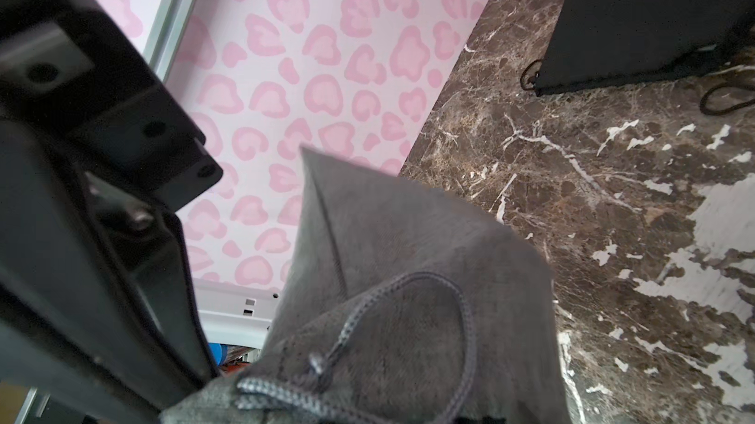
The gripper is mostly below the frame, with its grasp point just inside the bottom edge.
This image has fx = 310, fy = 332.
1. Please estimate the fingertips' distance from the black pouch located at <652, 22>. Use inches. Reply in plain English.
About 15.6 inches.
